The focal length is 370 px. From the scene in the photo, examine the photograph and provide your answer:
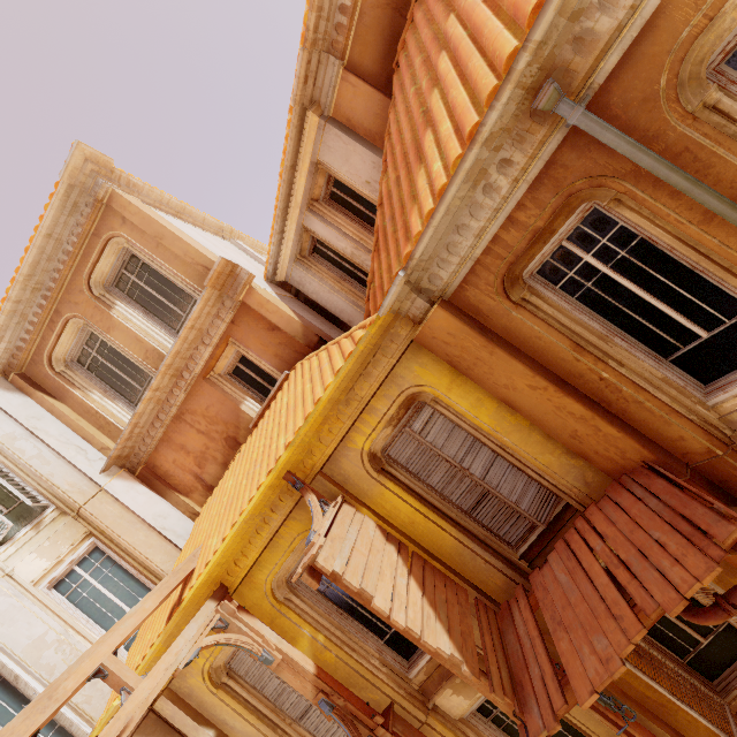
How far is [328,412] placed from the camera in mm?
5605

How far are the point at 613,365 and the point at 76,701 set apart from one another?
34.2 feet

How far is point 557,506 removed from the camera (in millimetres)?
5699

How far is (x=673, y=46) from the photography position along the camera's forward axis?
2.78 meters

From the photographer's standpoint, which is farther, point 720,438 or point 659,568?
point 720,438

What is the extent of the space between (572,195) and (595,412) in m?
2.70

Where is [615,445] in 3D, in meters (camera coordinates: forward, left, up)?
(4.91, -3.29, -1.02)

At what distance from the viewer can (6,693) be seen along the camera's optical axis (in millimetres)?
6664

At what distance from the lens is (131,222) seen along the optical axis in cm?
830

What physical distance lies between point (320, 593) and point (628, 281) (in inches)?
269

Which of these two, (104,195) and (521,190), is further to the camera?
(104,195)

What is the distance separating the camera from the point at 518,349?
497 centimetres

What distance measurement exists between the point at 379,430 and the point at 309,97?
21.0ft

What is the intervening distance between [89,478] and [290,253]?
7.22 m

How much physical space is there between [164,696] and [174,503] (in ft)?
11.8

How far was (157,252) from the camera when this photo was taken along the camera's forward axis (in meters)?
8.28

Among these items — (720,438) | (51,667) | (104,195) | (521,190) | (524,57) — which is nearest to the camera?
(524,57)

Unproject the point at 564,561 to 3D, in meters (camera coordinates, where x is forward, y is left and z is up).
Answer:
(5.05, -2.69, -2.64)

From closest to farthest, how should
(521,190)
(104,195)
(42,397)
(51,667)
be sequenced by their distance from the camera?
(521,190) < (51,667) < (104,195) < (42,397)

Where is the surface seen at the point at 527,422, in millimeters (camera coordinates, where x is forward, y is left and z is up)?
(5387, -2331, -783)

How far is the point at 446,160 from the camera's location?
3.71 meters

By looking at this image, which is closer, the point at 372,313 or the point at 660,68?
the point at 660,68

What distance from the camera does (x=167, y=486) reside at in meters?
8.88
